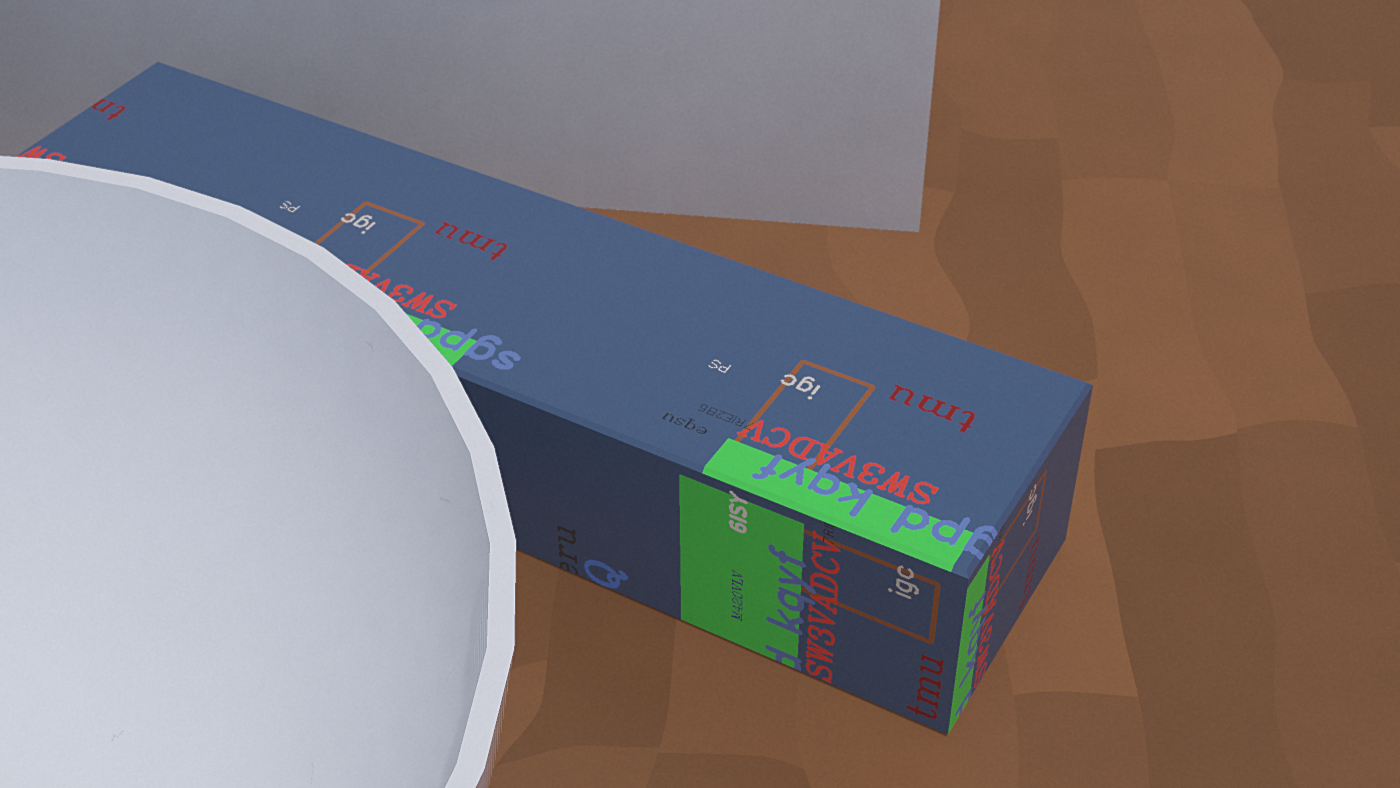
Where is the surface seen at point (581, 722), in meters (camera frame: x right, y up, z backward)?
(-0.019, -0.052, -0.298)

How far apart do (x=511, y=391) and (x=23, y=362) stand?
0.075 m

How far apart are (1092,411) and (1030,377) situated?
53 mm

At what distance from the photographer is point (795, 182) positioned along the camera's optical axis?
1.283ft

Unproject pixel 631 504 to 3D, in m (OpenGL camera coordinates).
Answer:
(-0.011, -0.018, -0.302)

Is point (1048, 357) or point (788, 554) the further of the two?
point (1048, 357)

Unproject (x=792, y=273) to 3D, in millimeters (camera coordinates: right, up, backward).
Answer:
(19, 24, -385)

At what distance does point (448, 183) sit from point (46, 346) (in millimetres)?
83

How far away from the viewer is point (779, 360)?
30.7cm

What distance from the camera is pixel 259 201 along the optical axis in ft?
1.118

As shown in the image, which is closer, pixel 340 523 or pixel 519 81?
pixel 340 523

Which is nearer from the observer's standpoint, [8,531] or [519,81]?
[8,531]

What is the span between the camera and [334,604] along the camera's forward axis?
0.271m

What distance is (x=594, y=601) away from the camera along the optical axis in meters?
0.317

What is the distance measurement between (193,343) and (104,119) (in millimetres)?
98

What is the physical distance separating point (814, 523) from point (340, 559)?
0.069 m

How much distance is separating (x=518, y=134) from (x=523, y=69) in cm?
1.6

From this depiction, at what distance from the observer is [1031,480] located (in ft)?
0.942

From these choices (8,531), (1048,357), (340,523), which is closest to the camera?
(340,523)

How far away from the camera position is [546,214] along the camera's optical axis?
0.337 meters

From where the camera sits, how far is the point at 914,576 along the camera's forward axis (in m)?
0.277

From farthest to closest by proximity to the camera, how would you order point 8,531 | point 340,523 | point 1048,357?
point 1048,357 > point 8,531 > point 340,523

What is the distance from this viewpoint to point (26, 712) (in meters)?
0.291
